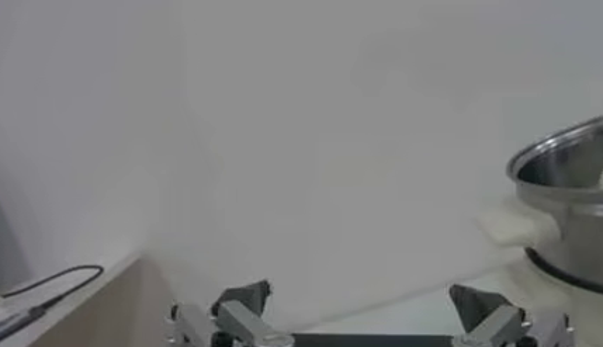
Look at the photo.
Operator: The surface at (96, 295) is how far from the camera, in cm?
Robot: 77.0 centimeters
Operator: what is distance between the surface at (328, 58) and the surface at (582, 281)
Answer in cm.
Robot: 46.1 centimeters
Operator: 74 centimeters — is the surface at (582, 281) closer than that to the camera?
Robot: yep
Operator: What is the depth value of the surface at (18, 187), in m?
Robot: 0.766 meters
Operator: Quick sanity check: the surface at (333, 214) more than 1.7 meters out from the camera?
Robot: nope
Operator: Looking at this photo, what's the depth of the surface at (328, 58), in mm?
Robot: 667 millimeters
